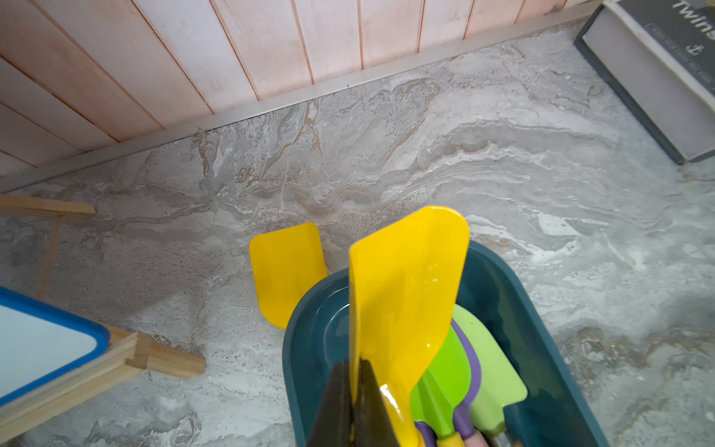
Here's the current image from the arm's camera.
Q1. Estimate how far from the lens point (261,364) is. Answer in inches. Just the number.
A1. 8.6

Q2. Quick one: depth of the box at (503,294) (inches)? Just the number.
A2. 6.9

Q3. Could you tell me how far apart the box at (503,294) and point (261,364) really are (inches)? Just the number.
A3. 7.9

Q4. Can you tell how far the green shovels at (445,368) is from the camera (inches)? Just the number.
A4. 6.9

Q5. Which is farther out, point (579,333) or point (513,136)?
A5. point (513,136)

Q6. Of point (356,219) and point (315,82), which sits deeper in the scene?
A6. point (315,82)

